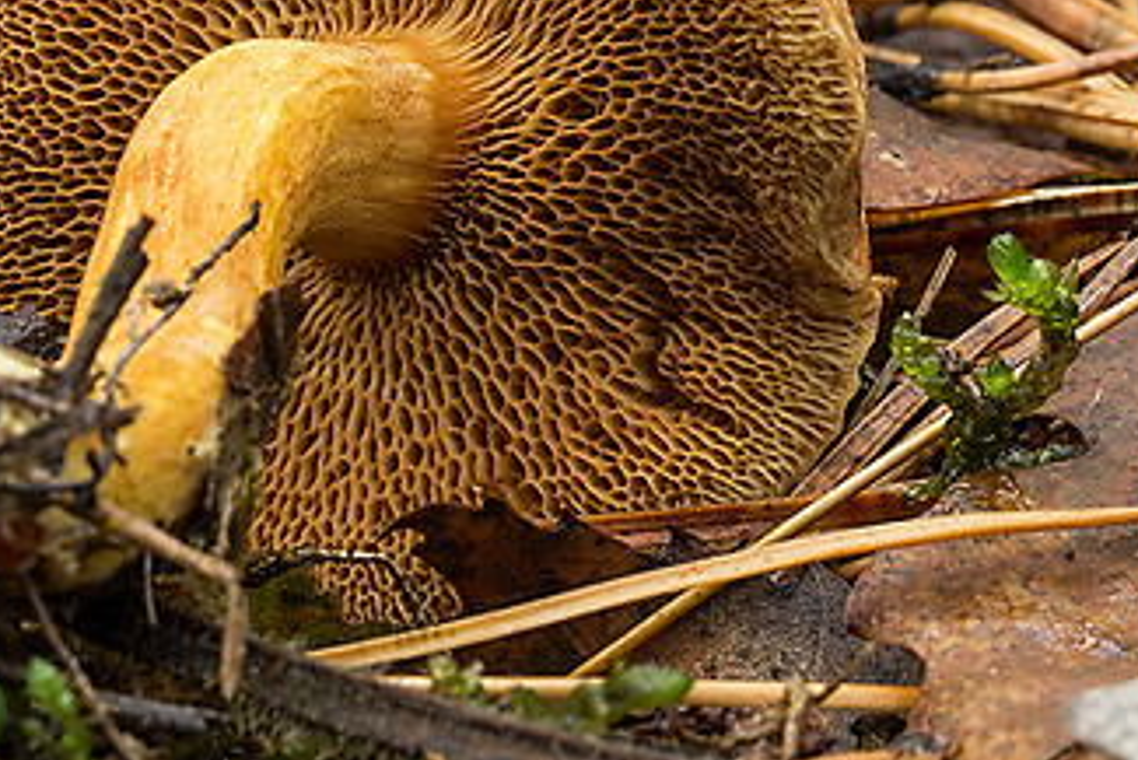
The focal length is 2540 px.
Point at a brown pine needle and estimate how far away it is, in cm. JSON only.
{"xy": [754, 569], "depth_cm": 12.2}
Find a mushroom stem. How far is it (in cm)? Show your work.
Pixel: (302, 190)
Endpoints: (99, 492), (386, 36)
Span in pixels = √((386 - 99)² + (492 - 36)²) = 539 px
Actual span ≈ 2.7 cm
Distance = focal length × actual span / span in pixels = 2540 × 2.7 / 539 = 12.7 cm
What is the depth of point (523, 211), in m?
0.137
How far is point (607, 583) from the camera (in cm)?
12.4
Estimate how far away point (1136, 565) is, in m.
0.119
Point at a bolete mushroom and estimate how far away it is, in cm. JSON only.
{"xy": [400, 89], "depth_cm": 13.3}
